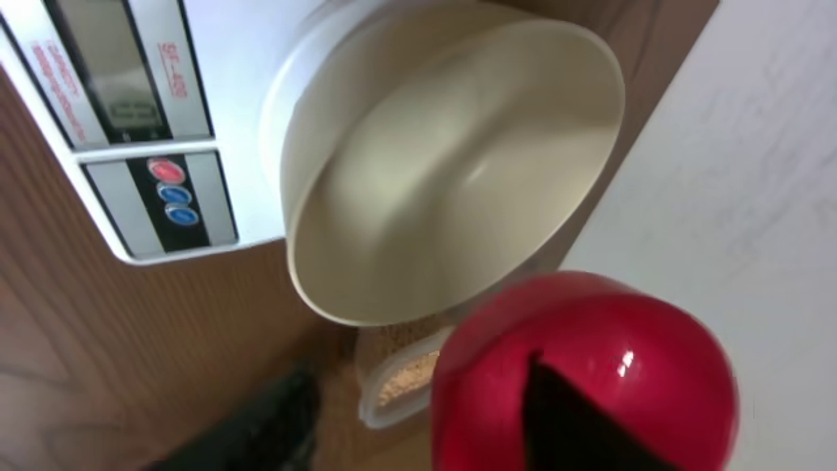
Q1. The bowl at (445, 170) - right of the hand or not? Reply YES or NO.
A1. YES.

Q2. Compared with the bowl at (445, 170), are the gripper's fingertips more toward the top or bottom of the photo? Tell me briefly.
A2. The gripper's fingertips are nearer the bottom of the photo than the bowl at (445, 170).

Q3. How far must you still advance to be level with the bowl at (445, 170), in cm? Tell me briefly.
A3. The approach depth from the fingertips to the bowl at (445, 170) is about 18.5 centimeters.

